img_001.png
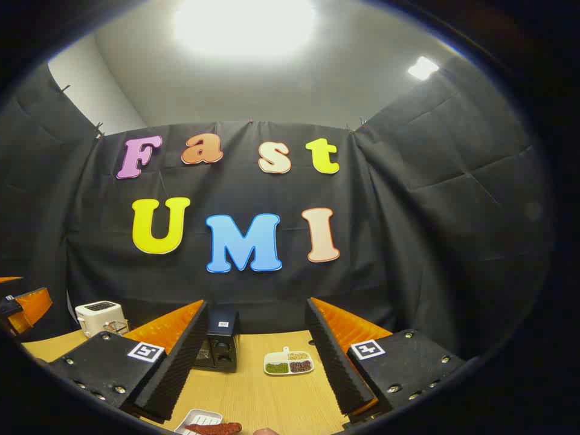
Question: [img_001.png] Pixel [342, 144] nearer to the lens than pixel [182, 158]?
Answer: nope

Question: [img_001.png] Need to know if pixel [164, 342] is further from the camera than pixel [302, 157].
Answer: nope

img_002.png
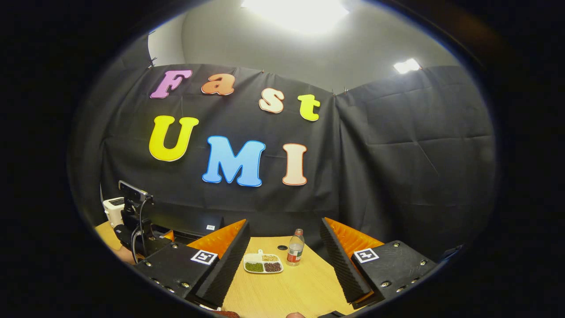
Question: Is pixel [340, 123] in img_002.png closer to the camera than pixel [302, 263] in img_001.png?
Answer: nope

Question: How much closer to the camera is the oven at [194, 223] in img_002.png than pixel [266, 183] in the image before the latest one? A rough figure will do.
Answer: 514 millimeters

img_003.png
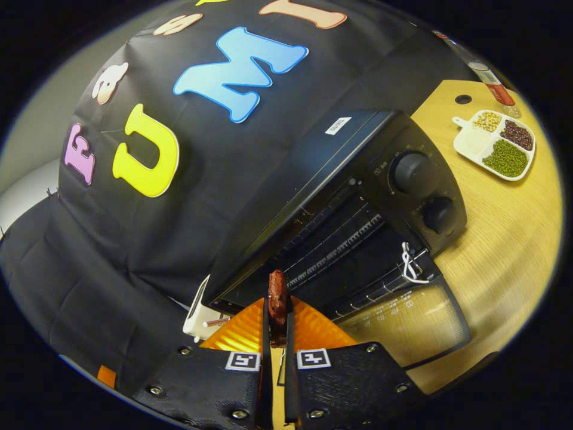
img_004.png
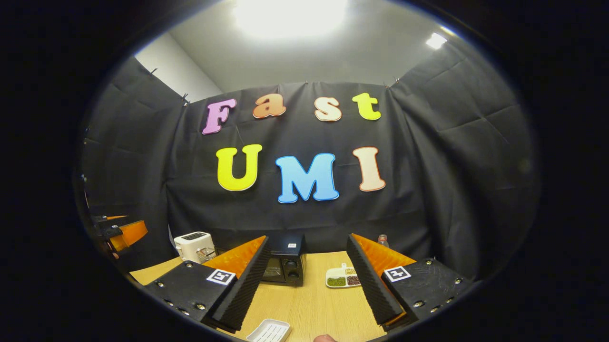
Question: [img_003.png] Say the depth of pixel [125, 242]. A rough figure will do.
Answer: 620 millimeters

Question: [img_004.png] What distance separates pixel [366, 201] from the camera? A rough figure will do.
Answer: 765 millimeters

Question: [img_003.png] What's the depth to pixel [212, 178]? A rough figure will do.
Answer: 503 millimeters

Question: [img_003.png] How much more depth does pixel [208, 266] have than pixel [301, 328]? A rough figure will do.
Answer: 594 millimeters

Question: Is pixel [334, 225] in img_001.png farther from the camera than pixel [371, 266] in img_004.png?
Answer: yep

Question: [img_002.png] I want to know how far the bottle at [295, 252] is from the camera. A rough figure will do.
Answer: 429 millimeters

